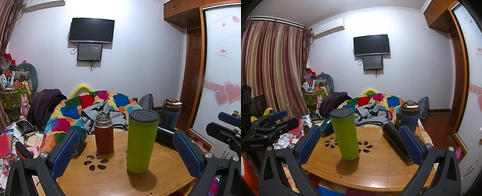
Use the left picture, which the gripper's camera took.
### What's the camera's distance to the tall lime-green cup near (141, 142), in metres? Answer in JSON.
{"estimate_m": 0.22}

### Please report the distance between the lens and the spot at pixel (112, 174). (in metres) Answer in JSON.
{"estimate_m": 0.26}

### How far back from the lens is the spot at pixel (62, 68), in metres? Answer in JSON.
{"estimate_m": 1.70}

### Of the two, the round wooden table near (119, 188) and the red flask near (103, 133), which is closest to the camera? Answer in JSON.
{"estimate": "round wooden table"}

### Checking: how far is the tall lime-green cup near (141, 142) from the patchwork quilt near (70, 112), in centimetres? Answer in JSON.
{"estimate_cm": 77}

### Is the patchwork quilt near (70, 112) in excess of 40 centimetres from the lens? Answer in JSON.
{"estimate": true}

